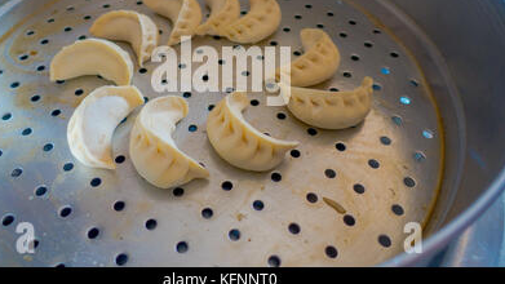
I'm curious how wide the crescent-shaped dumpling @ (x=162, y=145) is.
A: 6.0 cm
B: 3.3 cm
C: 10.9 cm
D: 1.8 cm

B

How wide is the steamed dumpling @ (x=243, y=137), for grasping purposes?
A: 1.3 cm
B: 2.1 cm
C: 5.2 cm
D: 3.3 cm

D

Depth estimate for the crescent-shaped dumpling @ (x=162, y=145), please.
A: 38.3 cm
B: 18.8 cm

A

